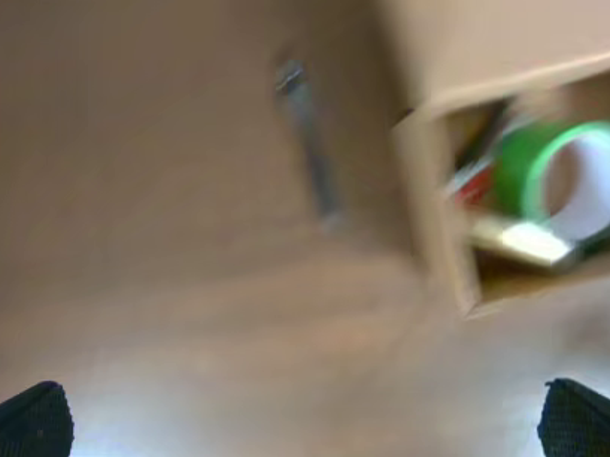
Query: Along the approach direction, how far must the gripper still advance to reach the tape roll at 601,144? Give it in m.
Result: 0.275 m
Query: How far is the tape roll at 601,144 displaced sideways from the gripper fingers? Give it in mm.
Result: 211 mm to the right
